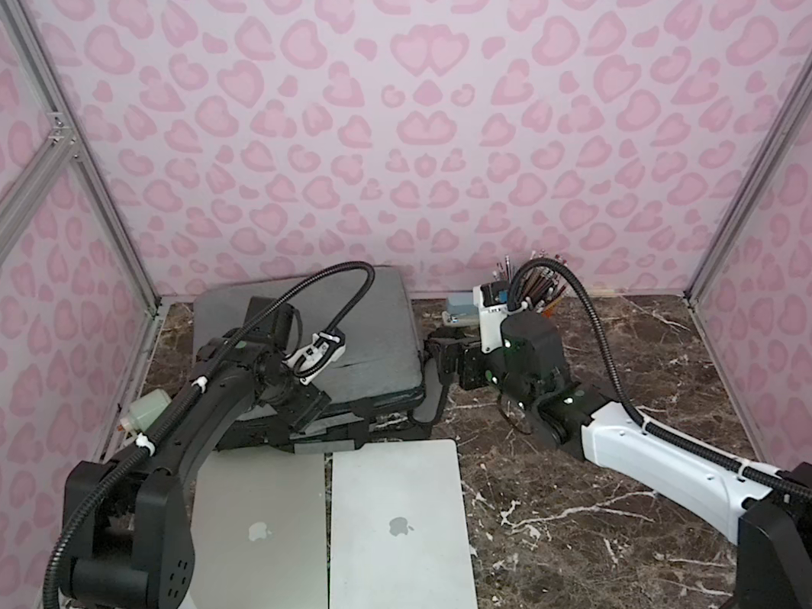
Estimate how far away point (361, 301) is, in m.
0.778
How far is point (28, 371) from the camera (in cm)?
88.4
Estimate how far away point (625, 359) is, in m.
1.127
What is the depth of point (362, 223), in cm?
113.3
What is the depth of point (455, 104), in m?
0.956
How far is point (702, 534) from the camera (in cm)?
89.6
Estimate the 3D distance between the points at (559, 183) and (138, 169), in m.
0.774
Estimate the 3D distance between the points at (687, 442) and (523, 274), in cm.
25.1
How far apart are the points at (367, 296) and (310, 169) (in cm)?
39.2
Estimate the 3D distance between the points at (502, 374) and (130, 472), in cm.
44.1
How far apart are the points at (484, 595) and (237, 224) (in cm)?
80.5
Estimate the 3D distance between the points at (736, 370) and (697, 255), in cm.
25.0
